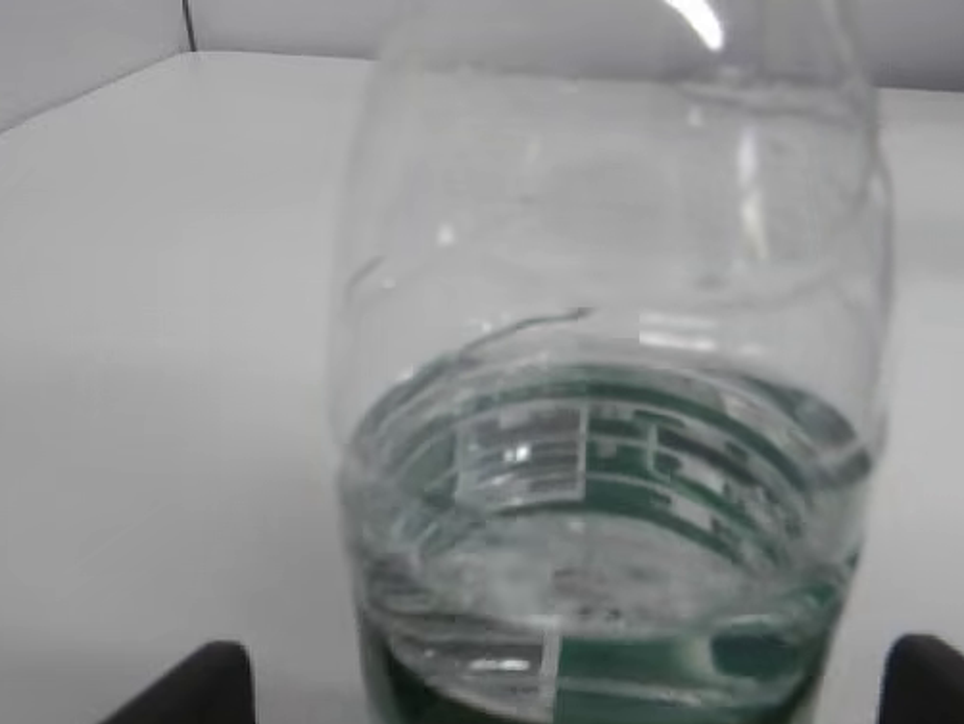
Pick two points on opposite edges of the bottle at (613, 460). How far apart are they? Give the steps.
Real size: about 14.7 cm
Opposite edges: (340, 460), (874, 460)
Apparent size = 874 - 340 = 534 px
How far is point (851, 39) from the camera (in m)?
0.557
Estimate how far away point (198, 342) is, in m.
0.315
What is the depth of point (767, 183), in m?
0.435
